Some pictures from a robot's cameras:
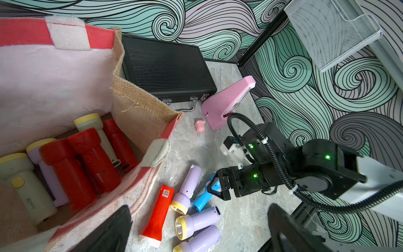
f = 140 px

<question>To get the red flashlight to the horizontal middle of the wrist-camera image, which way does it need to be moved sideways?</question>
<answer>right</answer>
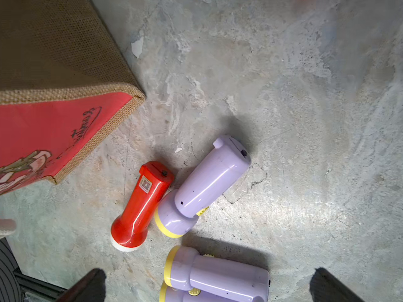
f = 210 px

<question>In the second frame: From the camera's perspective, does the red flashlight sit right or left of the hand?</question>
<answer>left</answer>
